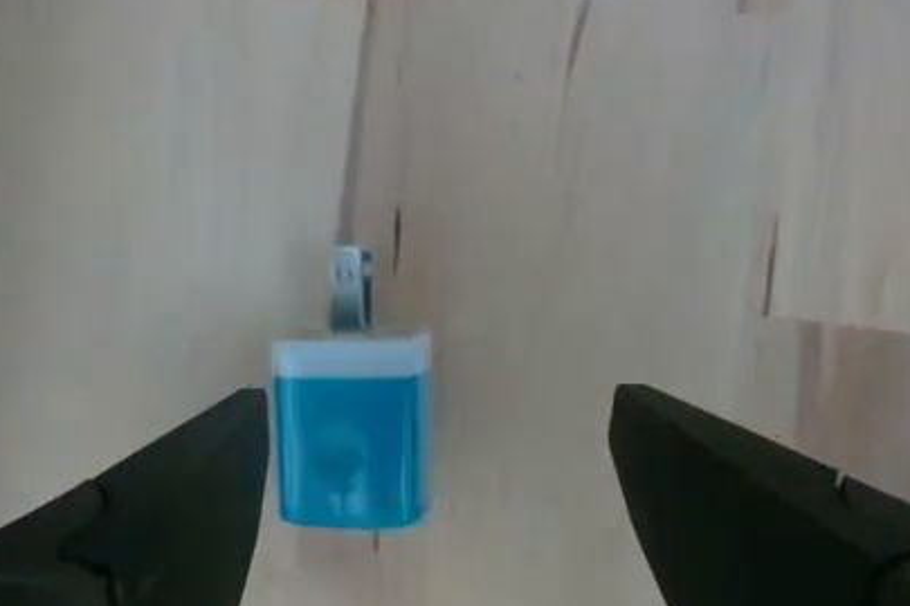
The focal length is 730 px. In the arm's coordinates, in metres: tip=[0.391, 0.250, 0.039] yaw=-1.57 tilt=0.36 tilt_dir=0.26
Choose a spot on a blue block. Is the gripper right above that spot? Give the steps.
Blue block: pixel (351, 378)
Where the gripper would land: (453, 381)
Error right in the picture ≈ -0.017 m
Error up in the picture ≈ 0.004 m
Picture right, in the arm's axes = (cos(yaw), sin(yaw)) = (cos(-1.57), sin(-1.57)) = (0.001, -1.000)
Picture up, in the arm's axes = (-sin(yaw), cos(yaw)) = (1.000, 0.001)
Move = error right × picture right + error up × picture up = -0.017 × (0.001, -1.000) + 0.004 × (1.000, 0.001) = (0.004, 0.017) m
Goal = tip + move = (0.391, 0.250) + (0.004, 0.017) = (0.395, 0.267) m
Distance to move = √(0.004² + 0.017²) = 0.017 m
Lined up (within 0.02 m)? 0.017 < 0.02, so yes
